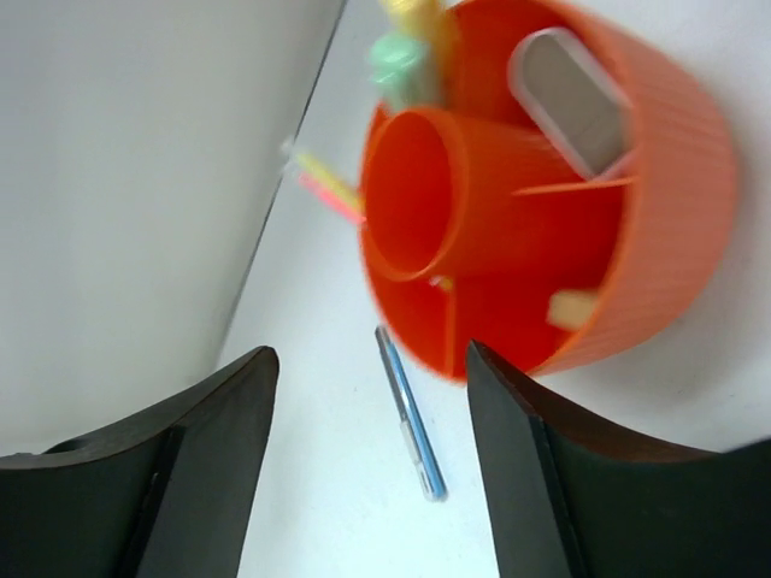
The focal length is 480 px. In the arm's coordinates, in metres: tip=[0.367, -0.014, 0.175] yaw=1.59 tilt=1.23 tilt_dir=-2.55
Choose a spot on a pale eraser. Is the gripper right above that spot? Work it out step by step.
Pale eraser: pixel (574, 308)
Where the gripper would land: (531, 342)
Offset right in the image ≈ 0.015 m
Offset up in the image ≈ 0.014 m
Image right, in the arm's axes = (cos(yaw), sin(yaw)) = (cos(1.59), sin(1.59)) = (-0.019, 1.000)
Image up, in the arm's axes = (-sin(yaw), cos(yaw)) = (-1.000, -0.019)
Move = offset right × image right + offset up × image up = 0.015 × (-0.019, 1.000) + 0.014 × (-1.000, -0.019) = (-0.014, 0.015) m
Goal = tip + move = (0.367, -0.014) + (-0.014, 0.015) = (0.353, 0.001) m
Distance to move = √((-0.014)² + 0.015²) = 0.021 m
Lined up (within 0.02 m)? 0.021 ≥ 0.02, so no
